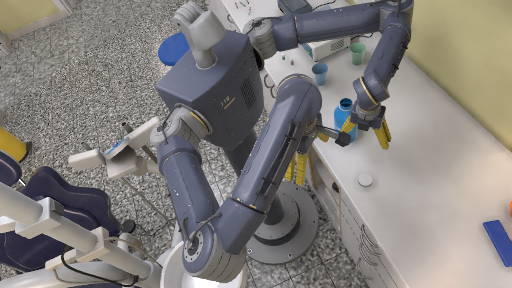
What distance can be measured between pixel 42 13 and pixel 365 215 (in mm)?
4506

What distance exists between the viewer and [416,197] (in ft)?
3.88

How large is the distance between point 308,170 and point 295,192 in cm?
25.5

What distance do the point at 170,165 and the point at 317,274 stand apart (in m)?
1.39

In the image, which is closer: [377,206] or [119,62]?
[377,206]

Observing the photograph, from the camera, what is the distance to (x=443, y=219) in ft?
3.69

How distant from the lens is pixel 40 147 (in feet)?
9.82

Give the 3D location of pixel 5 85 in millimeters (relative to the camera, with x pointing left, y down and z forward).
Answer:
(2689, -628, 3643)

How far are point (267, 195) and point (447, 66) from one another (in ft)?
3.57

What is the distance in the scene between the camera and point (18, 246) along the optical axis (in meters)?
1.56

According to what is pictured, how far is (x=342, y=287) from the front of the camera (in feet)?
6.11

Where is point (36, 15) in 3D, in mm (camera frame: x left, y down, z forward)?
(2629, -1539, 4065)

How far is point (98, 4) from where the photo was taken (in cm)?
419.0

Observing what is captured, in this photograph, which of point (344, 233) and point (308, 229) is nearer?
point (344, 233)

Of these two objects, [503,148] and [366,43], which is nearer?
[503,148]

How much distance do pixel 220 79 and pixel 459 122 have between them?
95.1 cm

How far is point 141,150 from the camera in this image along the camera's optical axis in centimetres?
272.2

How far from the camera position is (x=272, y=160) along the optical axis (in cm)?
62.6

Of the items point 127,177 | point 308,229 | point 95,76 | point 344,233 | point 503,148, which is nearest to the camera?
point 503,148

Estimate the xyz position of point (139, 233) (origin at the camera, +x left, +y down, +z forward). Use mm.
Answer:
(794, 610, 2313)

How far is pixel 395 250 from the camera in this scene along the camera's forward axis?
1.10m

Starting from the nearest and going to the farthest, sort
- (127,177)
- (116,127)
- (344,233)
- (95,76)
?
(344,233) → (127,177) → (116,127) → (95,76)

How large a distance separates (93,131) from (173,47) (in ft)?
3.71
